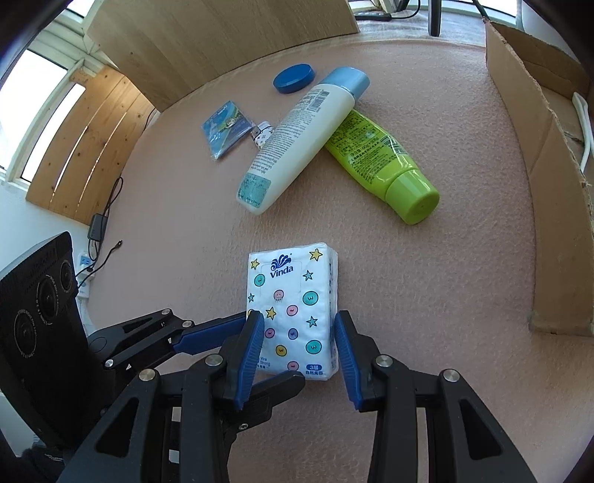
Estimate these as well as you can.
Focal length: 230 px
Tell me the distance from the viewpoint to pixel (x=287, y=152). A rough figure will do.
5 inches

Can you estimate how far pixel (x=356, y=289) is from pixel (x=332, y=402)? A rough figure will do.
3 inches

Distance of pixel (x=356, y=289) from the lens? A rough figure will do.
5 inches

how far away is pixel (x=332, y=402) from the camera in this shot
A rough figure will do.
5 inches

For the log: distance between pixel (x=264, y=337) and pixel (x=170, y=259)? A rough figure will do.
7 inches

Is it more than 6 inches from the camera to pixel (x=170, y=259)?
yes

distance from pixel (x=189, y=331) to pixel (x=287, y=152)? A rough figure will do.
5 inches

What depth does the camera see pixel (x=189, y=331) at? A rough figure will do.
5 inches

